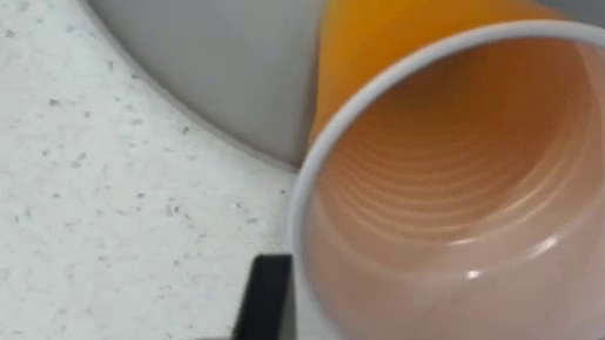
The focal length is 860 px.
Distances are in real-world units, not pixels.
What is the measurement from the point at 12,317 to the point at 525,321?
0.662 feet

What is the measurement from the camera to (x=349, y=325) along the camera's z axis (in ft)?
0.64

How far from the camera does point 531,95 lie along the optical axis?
0.25m

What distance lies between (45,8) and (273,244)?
0.12 metres

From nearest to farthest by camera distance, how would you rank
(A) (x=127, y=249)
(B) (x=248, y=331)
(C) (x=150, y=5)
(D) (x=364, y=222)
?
1. (B) (x=248, y=331)
2. (D) (x=364, y=222)
3. (C) (x=150, y=5)
4. (A) (x=127, y=249)

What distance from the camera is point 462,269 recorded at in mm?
231

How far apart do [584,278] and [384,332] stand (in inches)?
2.11

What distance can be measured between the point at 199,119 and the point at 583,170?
0.395 ft

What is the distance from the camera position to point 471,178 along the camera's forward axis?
254 millimetres

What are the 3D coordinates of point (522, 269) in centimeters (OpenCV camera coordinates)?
(5.9, 2.7, 22.5)

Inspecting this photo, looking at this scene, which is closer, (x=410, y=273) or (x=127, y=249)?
(x=410, y=273)

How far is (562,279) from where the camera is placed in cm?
21.6

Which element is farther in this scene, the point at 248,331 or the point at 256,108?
the point at 256,108

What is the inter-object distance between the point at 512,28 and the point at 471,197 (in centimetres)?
10.0

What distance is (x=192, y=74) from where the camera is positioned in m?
0.28

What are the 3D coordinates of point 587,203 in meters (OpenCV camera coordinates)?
(0.075, 0.009, 0.220)

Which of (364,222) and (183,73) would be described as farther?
(183,73)

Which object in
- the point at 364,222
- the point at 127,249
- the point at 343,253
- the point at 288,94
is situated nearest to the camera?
the point at 343,253

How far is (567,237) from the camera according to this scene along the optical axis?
22.2 centimetres

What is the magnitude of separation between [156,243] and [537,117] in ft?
0.48

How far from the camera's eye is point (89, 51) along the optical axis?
28.1 centimetres

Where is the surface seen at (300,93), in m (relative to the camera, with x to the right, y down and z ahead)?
(0.000, -0.026, 0.289)

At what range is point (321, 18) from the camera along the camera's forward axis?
0.28 meters
